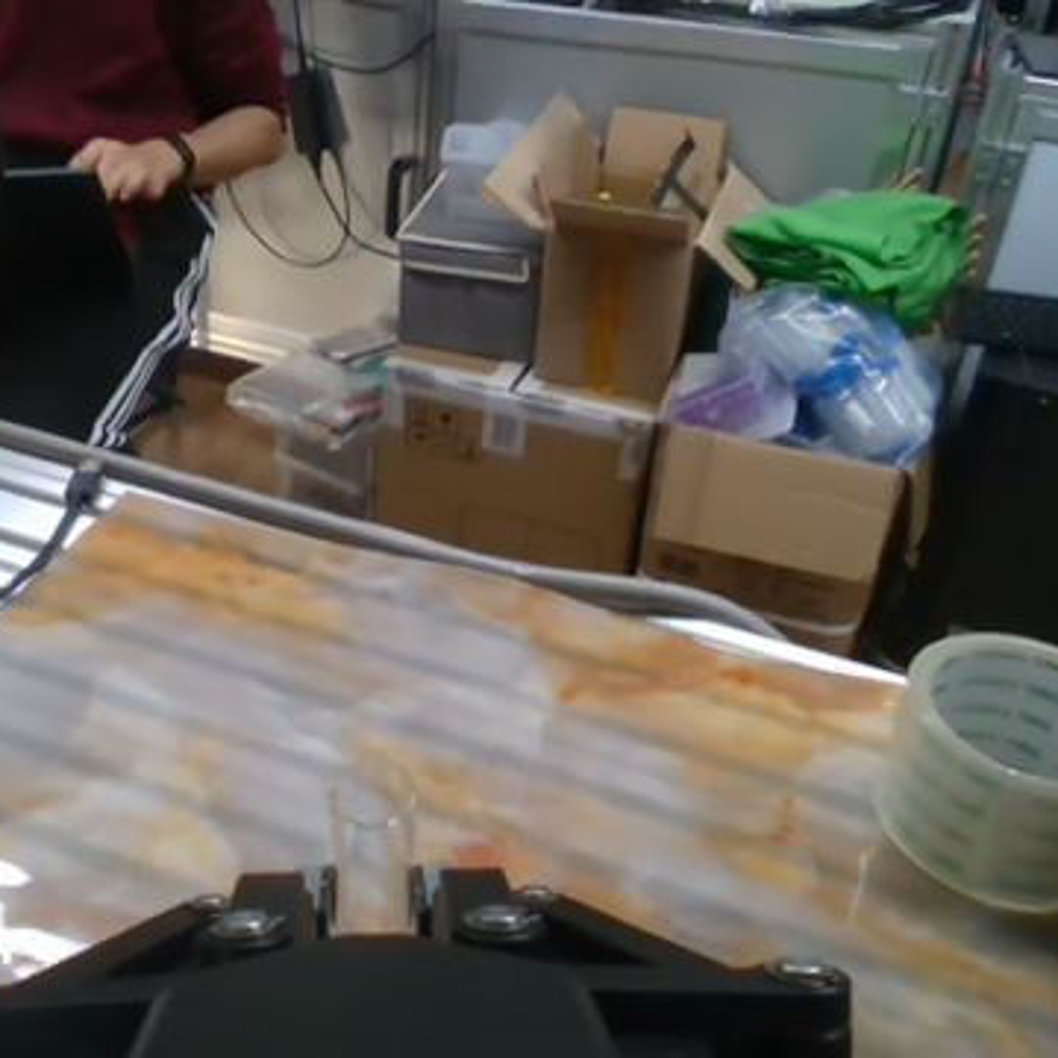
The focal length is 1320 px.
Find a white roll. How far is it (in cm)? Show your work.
Location: (1024, 730)
Endpoints: (961, 887), (1053, 649)
Span in the image = sqrt((1053 - 961)**2 + (887 - 649)**2) = 255 px
True span ~ 10.8 cm
Distance = focal length * true span / span in the image = 1320 * 10.8 / 255 = 55.9 cm
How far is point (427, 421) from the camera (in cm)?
187.5
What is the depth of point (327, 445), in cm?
205.3
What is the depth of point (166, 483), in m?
0.737
